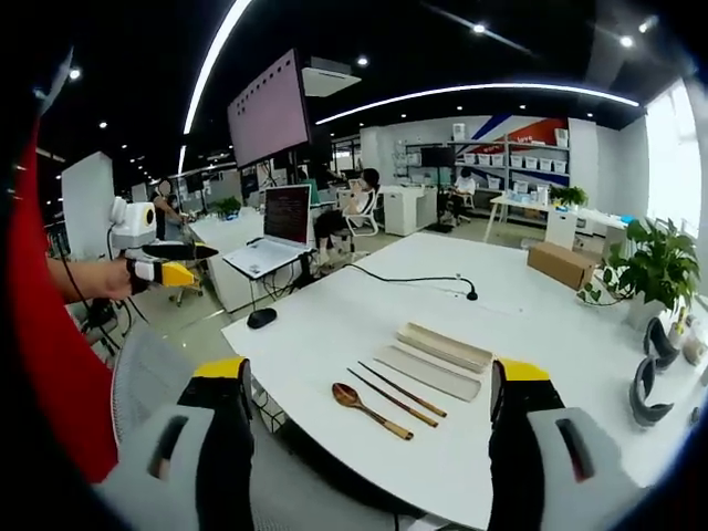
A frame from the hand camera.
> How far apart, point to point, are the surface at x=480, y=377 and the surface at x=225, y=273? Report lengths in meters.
Approx. 2.308 m.
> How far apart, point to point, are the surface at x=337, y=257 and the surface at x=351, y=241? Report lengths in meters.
Approx. 0.244 m.
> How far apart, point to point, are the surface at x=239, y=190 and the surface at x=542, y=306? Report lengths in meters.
Approx. 5.791 m.
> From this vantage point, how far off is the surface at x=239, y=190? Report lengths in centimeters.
Approx. 481.2 cm.
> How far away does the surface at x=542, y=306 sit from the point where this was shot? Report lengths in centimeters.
Approx. 58.1 cm.
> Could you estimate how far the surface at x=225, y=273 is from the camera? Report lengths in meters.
Approx. 2.028 m.
